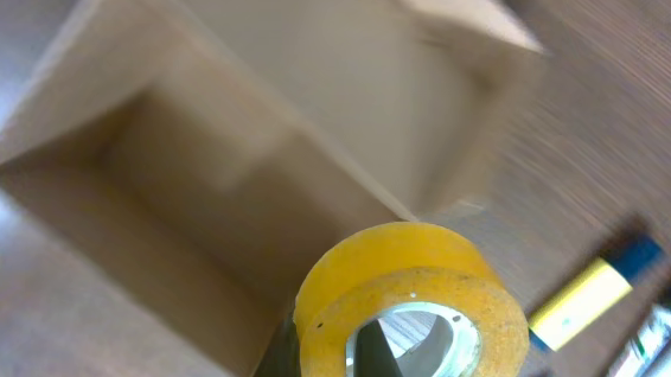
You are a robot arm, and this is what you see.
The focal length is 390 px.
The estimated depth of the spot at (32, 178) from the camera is 9 in.
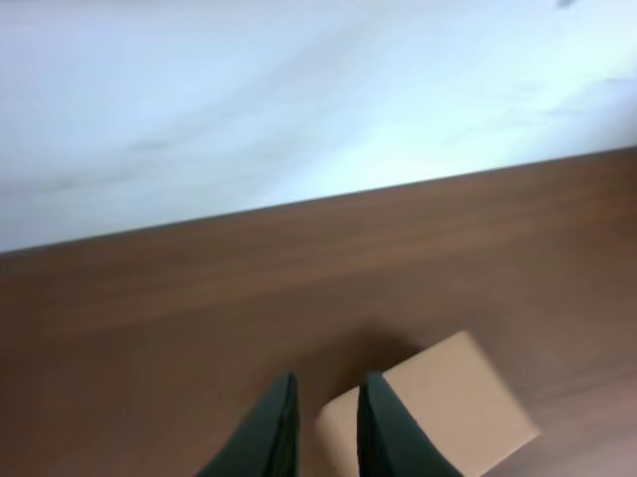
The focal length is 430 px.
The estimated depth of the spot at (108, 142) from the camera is 21 in.
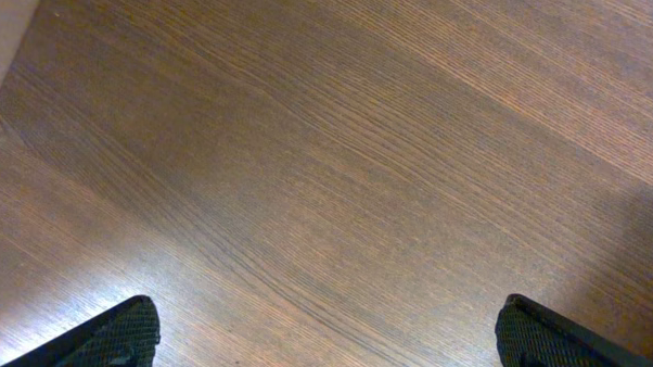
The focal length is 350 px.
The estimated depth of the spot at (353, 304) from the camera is 14 in.
